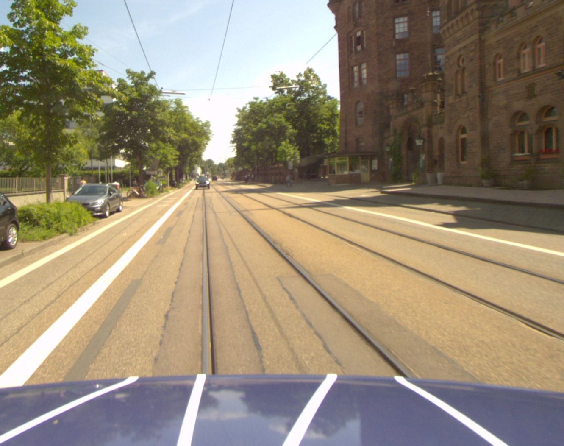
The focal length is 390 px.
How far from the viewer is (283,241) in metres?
9.47

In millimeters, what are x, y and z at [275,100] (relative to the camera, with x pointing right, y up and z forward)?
(-1867, 21859, 68391)

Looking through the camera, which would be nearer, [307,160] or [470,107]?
[470,107]

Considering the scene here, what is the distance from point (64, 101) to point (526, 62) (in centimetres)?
2058

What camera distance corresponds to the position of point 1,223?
23.9ft

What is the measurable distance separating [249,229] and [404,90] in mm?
31650

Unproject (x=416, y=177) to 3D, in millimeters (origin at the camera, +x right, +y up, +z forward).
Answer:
(9103, 3381, 30265)

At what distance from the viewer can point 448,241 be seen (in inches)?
376

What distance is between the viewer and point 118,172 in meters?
64.0

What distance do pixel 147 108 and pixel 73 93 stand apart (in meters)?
16.7

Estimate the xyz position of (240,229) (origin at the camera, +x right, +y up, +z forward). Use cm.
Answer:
(-134, -19, 1136)

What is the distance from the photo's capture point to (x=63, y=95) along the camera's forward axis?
38.7 ft

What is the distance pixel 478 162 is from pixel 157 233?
18.7 meters

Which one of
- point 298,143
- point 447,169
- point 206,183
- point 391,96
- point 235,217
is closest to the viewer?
point 235,217

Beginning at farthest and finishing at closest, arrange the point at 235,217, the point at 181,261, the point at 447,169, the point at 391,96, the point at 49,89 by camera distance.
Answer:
the point at 391,96 → the point at 447,169 → the point at 235,217 → the point at 49,89 → the point at 181,261

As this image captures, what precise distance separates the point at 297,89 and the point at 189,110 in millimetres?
22655

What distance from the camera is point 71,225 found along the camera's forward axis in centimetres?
1089

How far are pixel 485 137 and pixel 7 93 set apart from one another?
73.2 ft

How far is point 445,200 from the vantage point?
1964 cm

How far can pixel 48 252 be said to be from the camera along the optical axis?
885 centimetres

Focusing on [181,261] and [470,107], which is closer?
[181,261]

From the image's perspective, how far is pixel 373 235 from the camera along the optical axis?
10277 millimetres

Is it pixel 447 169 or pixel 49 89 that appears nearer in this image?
pixel 49 89
